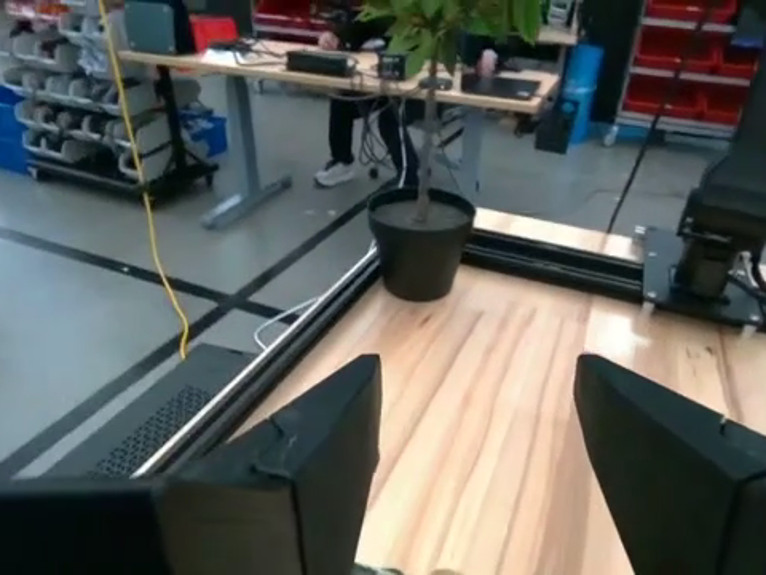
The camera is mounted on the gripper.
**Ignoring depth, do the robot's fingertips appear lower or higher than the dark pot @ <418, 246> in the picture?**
The robot's fingertips are lower in the picture.

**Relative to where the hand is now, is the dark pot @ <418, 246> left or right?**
To reach the dark pot @ <418, 246>, the hand has to go left.

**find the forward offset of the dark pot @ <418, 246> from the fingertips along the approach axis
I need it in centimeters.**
The gripper's remaining advance to be level with the dark pot @ <418, 246> is 42.6 cm.

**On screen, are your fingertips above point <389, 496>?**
Yes.

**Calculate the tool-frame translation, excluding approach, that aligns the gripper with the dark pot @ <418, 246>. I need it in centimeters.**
To line the gripper up with the dark pot @ <418, 246> in its own frame, it should move 2.9 cm to the left and 8.4 cm down.

